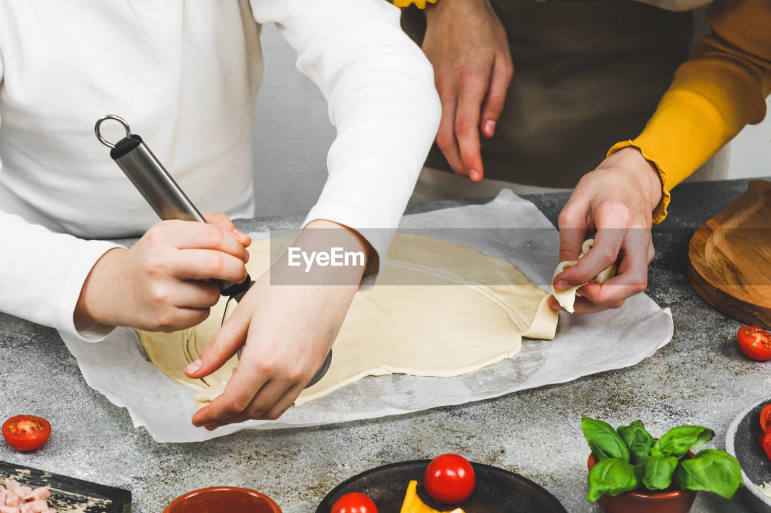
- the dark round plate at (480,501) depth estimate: 24.1in
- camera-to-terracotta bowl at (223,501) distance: 23.2in
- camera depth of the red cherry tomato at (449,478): 23.7in
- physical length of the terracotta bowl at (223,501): 2.6in
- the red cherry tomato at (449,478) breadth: 1.3in
